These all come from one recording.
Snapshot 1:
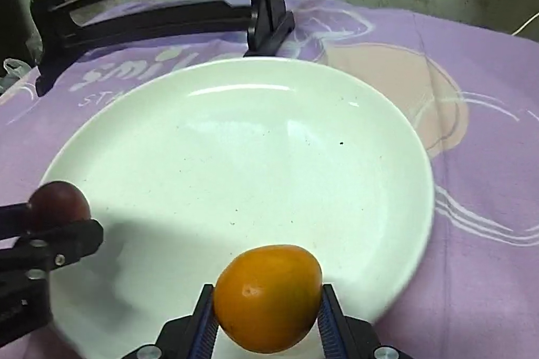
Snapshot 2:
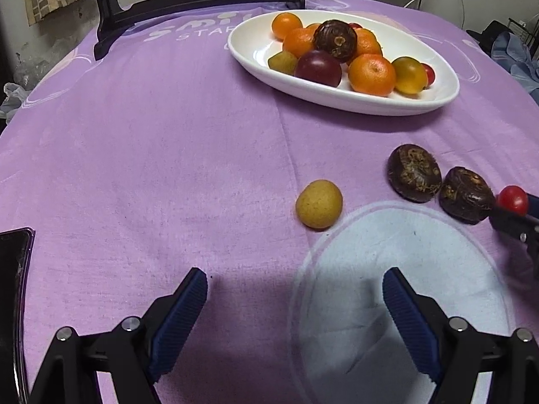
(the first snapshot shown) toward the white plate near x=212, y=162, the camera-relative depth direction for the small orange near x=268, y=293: farther
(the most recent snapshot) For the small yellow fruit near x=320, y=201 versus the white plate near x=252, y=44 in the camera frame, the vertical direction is down.
